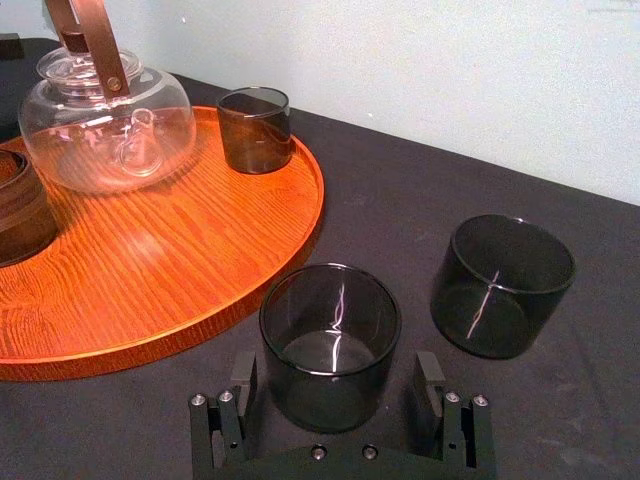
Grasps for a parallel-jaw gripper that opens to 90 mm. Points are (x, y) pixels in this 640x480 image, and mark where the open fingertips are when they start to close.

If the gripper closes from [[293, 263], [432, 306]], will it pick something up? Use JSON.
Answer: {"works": false, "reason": "slips"}

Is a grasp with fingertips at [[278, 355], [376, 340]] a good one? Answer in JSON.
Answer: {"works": false, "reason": "too_narrow"}

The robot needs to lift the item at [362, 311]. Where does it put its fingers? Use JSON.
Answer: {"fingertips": [[244, 342], [412, 353]]}

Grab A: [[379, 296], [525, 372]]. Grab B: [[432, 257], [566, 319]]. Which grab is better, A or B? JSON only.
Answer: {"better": "B", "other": "misses"}

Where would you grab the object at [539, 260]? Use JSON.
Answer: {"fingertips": [[427, 255], [574, 317]]}

